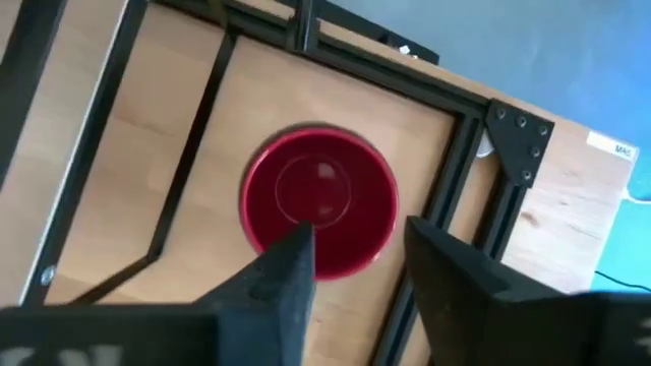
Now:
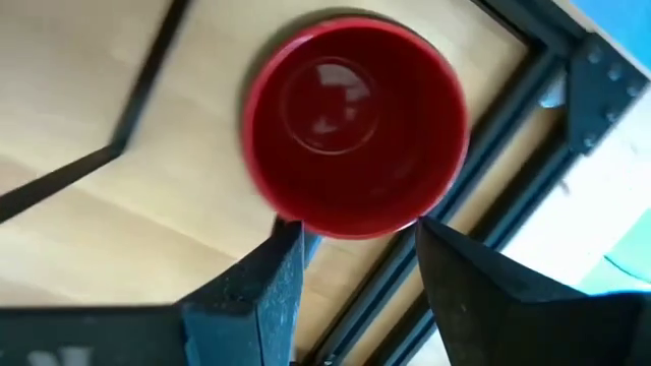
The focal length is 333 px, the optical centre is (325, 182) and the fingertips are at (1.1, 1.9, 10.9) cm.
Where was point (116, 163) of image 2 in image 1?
[153, 267]
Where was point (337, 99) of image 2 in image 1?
[316, 183]
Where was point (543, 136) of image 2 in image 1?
[493, 179]
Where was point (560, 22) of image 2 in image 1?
[467, 97]
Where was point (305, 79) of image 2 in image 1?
[288, 177]
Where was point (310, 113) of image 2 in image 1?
[299, 199]
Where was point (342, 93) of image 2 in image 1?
[319, 178]
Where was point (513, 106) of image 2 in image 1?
[455, 161]
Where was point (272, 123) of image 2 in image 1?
[270, 213]
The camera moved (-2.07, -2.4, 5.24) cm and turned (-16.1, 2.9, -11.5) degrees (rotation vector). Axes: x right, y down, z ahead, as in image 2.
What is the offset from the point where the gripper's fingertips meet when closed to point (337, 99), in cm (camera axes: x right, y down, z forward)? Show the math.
Same point in image 1: (316, 183)
Lens distortion: small
With the camera's turn undone = (316, 183) rotated by (16.1, -2.9, 11.5) degrees = (308, 84)
Parallax in x = 308 - 337 = -29 px
Pixels from centre = 308 - 325 = -17 px
Depth = (focal length × move right - pixels from centre × move ahead) / parallax = (333 × (-2.07) - (-17) × 5.24) / (-29) = (-689.31 - (-89.08)) / (-29) = -600.23 / (-29) = 20.7 cm
Right of the camera = (x - centre x) × depth / focal length = (337 - 325) × 20.7 / 333 = 0.7 cm
Down from the camera = (y - centre y) × depth / focal length = (99 - 182) × 20.7 / 333 = -5.2 cm
Offset = (right, down, depth) - fingertips = (0.7, -5.2, 20.7) - (1.1, 1.9, 10.9) = (-0.4, -7.1, 9.8) cm
If I closed now, would that point be between the fingertips? no
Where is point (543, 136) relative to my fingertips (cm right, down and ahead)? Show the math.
Same point in image 1: (493, 179)
Lens distortion: small
With the camera's turn undone = (493, 179) rotated by (16.1, -2.9, 11.5) degrees = (483, 117)
Parallax in x = 483 - 543 = -60 px
Pixels from centre = 483 - 325 = 158 px
Depth = (focal length × move right - pixels from centre × move ahead) / parallax = (333 × (-2.07) - 158 × 5.24) / (-60) = (-689.31 - 827.92) / (-60) = -1517.23 / (-60) = 25.3 cm
Right of the camera ≈ 16.8 cm
Down from the camera ≈ -3.5 cm
Offset = (right, down, depth) - fingertips = (16.8, -3.5, 25.3) - (1.1, 1.9, 10.9) = (15.7, -5.4, 14.4) cm
If I closed now, would that point be between the fingertips? no
